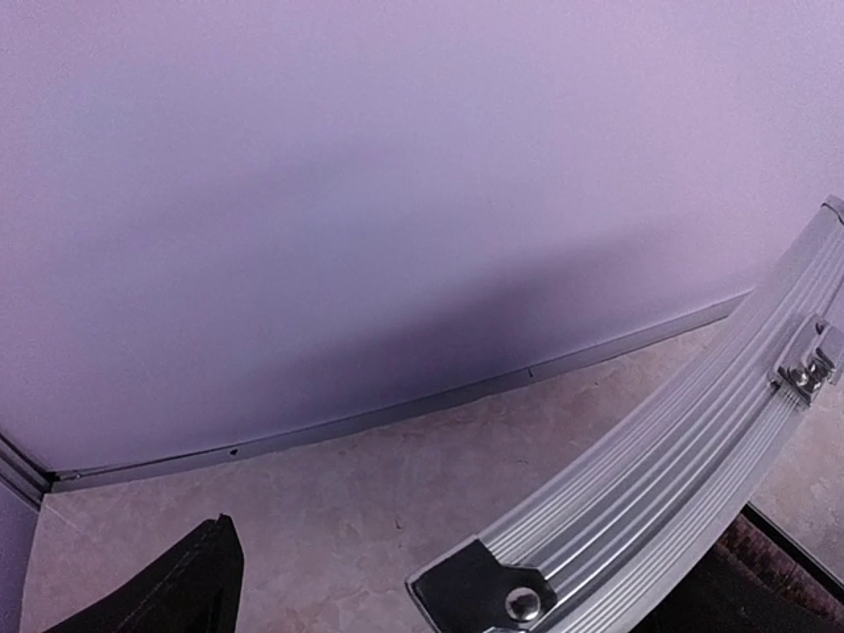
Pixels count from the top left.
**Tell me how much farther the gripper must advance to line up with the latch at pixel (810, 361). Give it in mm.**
~8mm

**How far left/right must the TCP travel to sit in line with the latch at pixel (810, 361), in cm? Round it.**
9cm to the right

